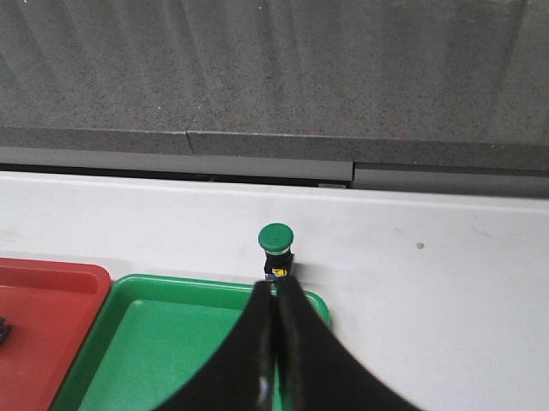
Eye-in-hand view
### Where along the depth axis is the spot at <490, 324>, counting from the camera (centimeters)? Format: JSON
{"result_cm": 44.0}

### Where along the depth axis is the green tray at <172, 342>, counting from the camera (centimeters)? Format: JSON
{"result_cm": 45.5}

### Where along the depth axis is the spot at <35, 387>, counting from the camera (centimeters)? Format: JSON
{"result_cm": 43.2}

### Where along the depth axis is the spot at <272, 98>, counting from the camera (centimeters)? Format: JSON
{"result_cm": 60.5}

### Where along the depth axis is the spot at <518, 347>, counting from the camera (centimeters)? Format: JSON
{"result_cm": 42.0}

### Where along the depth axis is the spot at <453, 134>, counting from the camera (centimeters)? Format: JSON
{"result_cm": 51.0}

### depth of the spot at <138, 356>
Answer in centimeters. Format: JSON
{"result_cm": 44.7}

